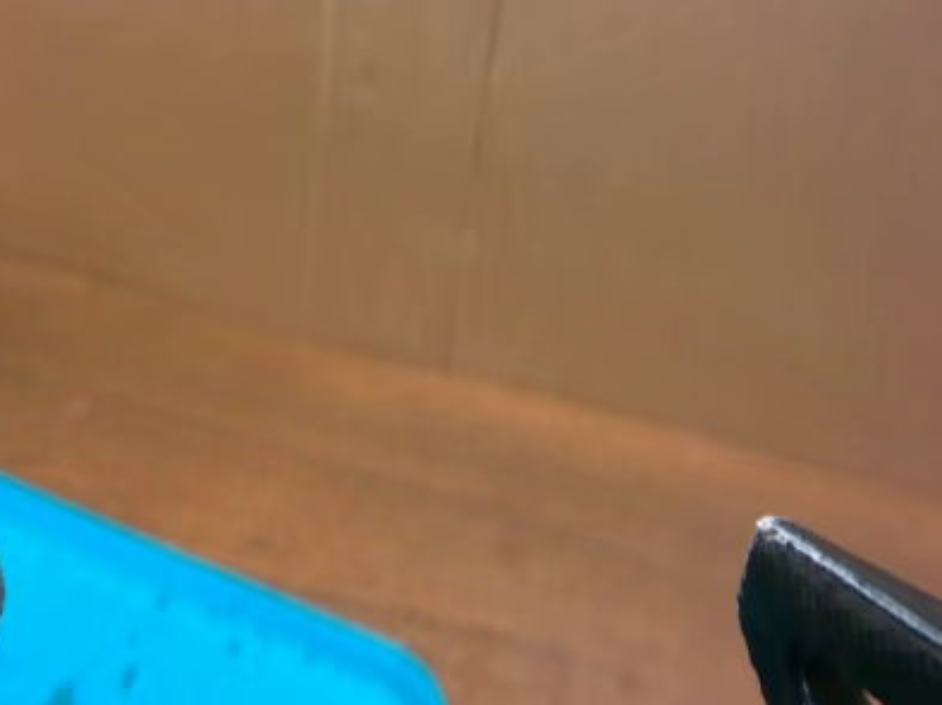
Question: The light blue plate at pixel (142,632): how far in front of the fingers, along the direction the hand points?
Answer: 22.0 cm

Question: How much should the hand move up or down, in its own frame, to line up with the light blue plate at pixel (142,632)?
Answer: Down 27.1 cm

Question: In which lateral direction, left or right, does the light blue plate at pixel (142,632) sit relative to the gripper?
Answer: Left

